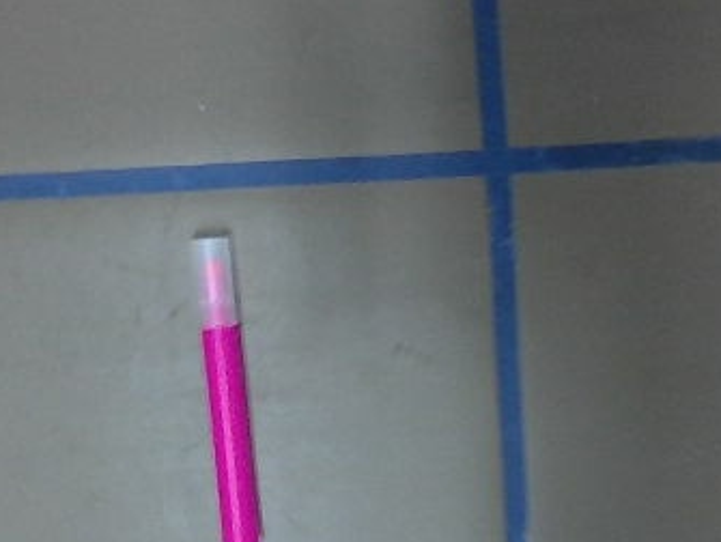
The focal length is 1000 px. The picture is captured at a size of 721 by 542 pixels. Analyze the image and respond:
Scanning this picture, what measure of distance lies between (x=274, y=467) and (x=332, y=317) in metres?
0.064

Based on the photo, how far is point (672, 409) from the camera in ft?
1.261

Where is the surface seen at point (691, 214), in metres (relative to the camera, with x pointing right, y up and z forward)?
(0.125, 0.021, 0.377)

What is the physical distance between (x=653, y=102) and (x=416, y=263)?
105 mm

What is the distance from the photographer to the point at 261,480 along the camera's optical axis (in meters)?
0.389

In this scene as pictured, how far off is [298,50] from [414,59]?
0.043m

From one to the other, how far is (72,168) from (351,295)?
114mm

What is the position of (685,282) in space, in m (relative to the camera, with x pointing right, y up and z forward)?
(0.124, -0.005, 0.380)

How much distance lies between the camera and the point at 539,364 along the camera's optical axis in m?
0.383

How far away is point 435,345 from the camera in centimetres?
38.3

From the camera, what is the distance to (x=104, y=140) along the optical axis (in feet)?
1.240

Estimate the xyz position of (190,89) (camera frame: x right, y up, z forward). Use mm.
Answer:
(-62, 67, 376)

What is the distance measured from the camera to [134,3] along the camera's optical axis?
374 mm

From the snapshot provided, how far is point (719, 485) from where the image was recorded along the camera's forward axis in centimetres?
38.7

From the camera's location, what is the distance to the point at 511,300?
0.381m

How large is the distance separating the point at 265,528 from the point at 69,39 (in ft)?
0.653

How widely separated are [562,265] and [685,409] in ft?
0.246

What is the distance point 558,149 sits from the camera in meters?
0.376
